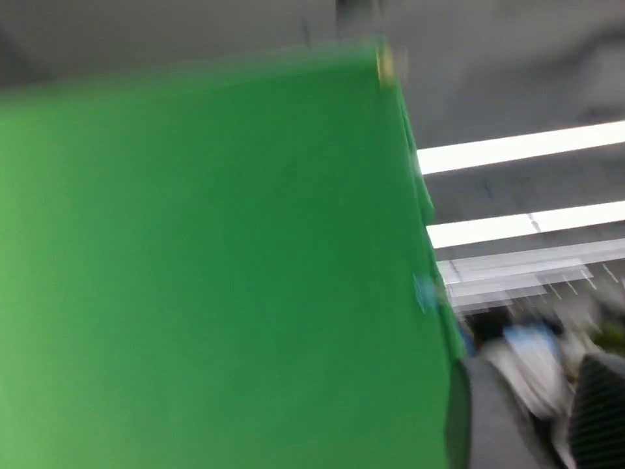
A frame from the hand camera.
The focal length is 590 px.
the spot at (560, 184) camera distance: 2.4 m.
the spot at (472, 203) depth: 2.4 m.
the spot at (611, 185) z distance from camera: 2.4 m.
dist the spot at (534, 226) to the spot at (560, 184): 0.2 m.
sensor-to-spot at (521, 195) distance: 2.4 m.
